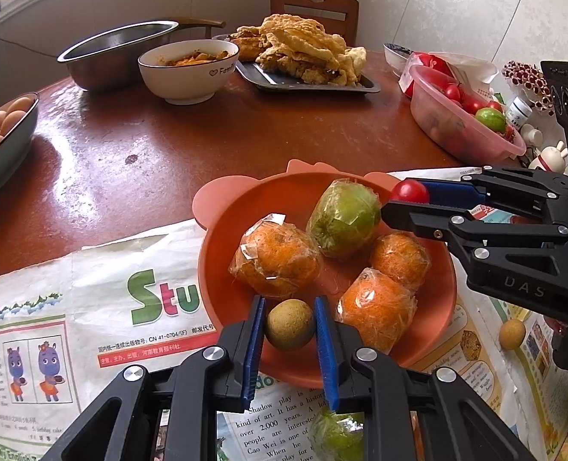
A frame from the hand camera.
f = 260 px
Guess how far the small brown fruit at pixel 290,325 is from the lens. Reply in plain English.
The depth of the small brown fruit at pixel 290,325 is 0.104 m.

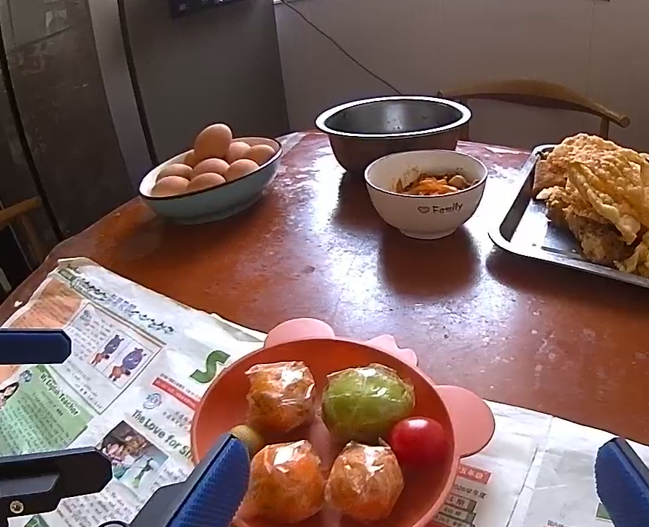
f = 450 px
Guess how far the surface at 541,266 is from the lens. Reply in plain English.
The depth of the surface at 541,266 is 0.355 m.

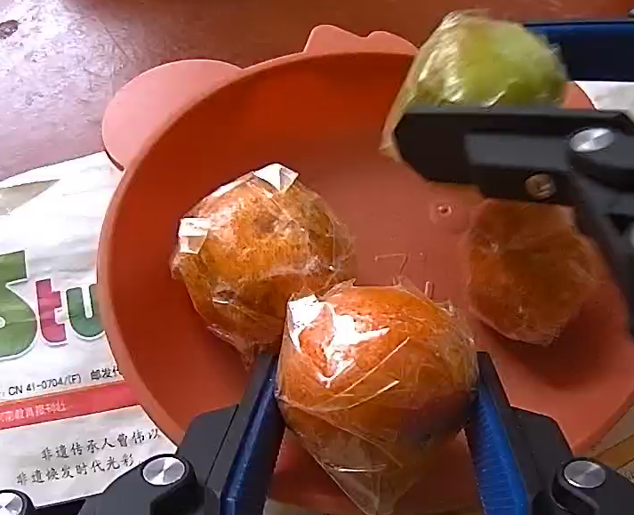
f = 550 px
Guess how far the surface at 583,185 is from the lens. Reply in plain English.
The depth of the surface at 583,185 is 0.082 m.

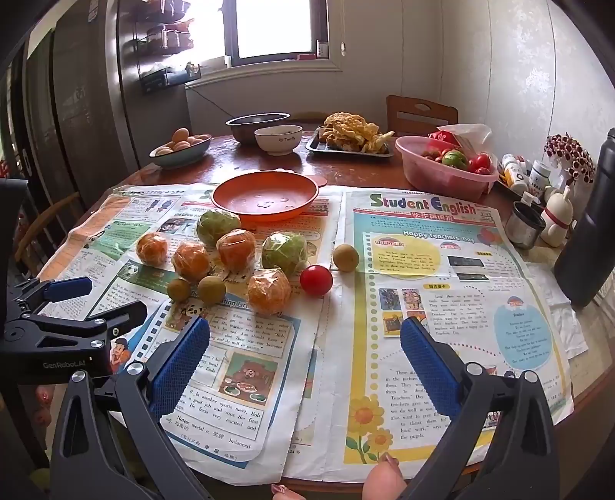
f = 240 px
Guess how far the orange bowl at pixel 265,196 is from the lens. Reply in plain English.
The depth of the orange bowl at pixel 265,196 is 0.356 m.

